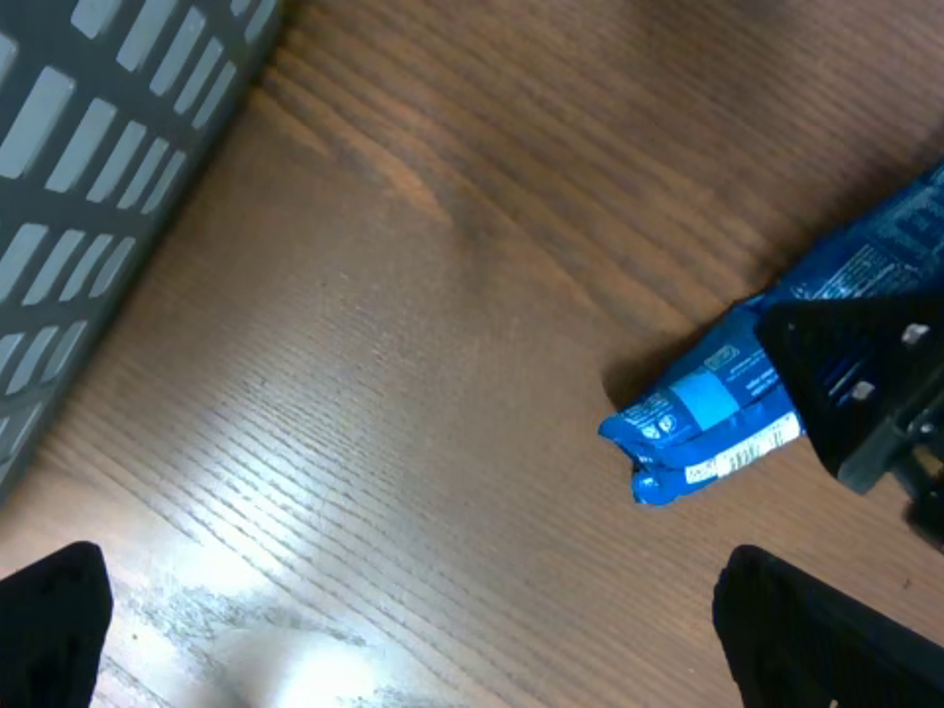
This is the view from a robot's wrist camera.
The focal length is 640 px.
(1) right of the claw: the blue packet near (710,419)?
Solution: yes
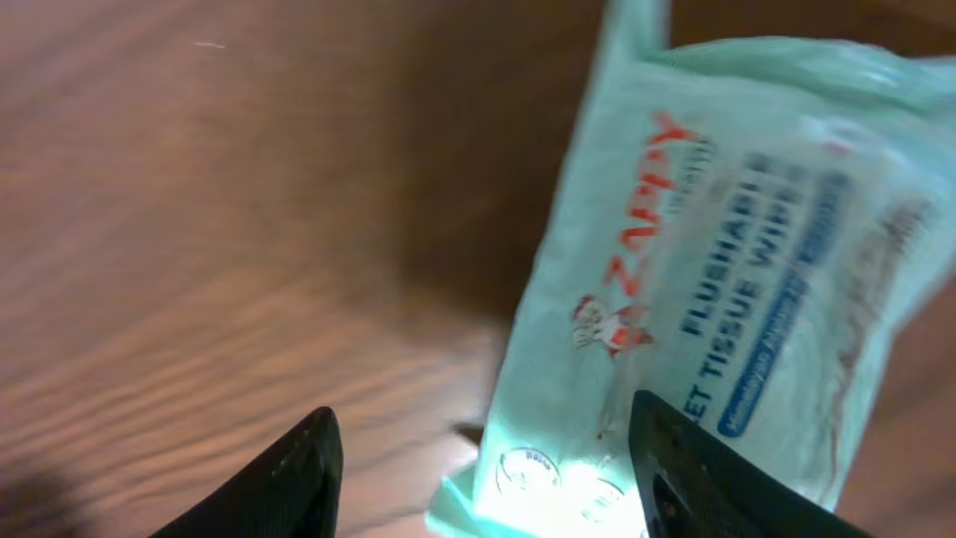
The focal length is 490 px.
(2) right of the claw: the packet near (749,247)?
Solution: yes
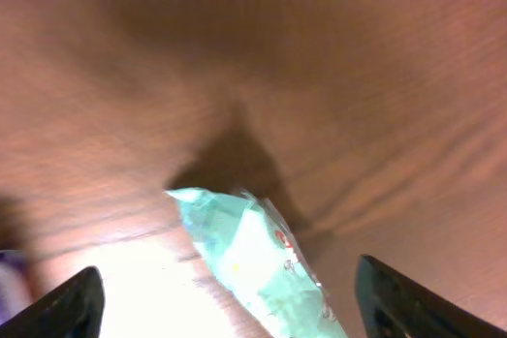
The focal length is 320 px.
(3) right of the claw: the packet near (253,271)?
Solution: yes
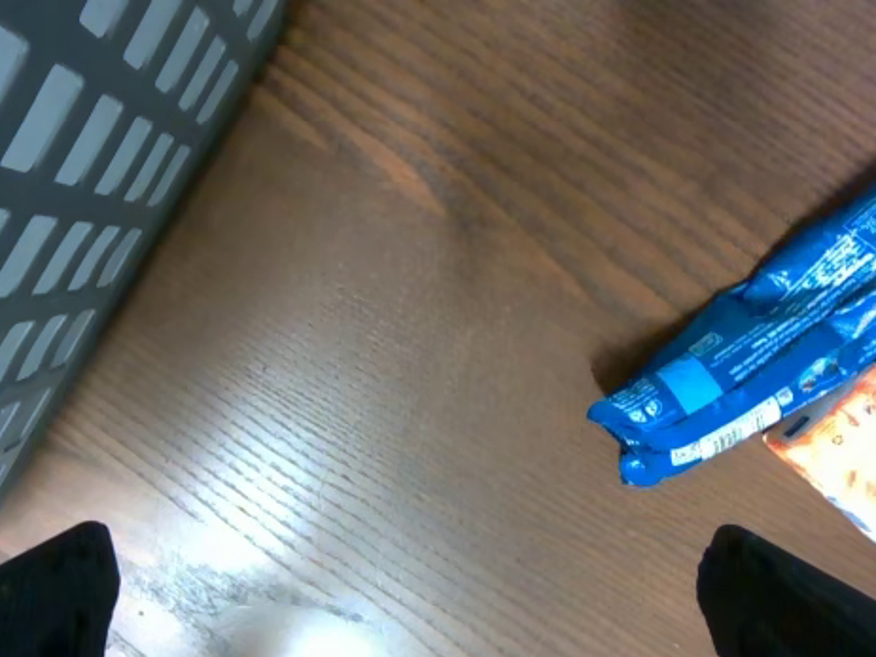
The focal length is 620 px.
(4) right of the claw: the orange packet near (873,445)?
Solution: yes
